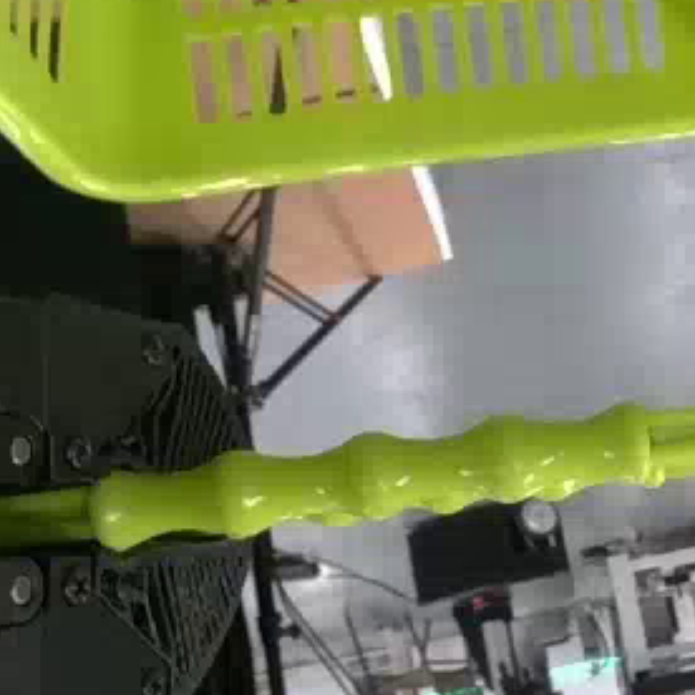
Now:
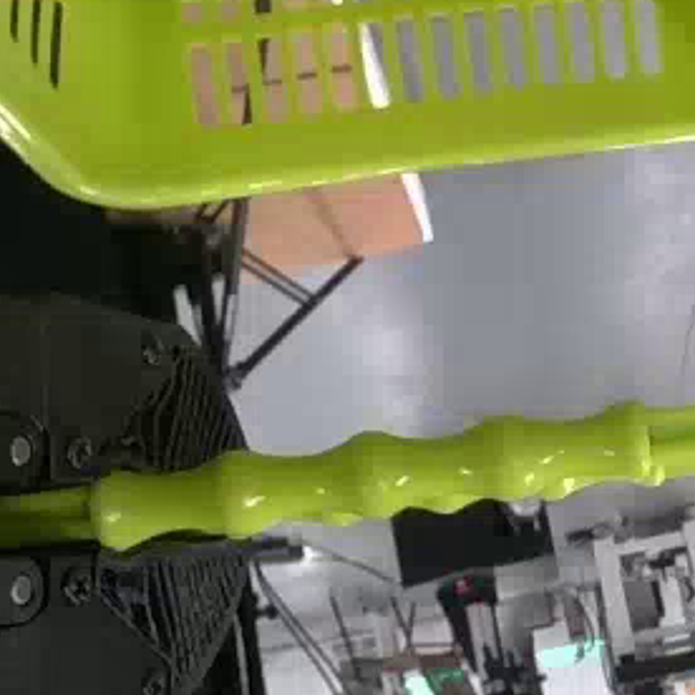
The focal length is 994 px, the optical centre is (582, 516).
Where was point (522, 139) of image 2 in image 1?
moved
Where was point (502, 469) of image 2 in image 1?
moved
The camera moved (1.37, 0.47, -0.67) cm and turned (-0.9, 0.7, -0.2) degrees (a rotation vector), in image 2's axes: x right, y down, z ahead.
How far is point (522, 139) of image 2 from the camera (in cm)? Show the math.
Same point in image 1: it moved, so can't triangulate
Depth ≈ 33.8 cm
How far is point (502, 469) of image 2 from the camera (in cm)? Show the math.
Same point in image 1: it moved, so can't triangulate
Depth ≈ 15.7 cm
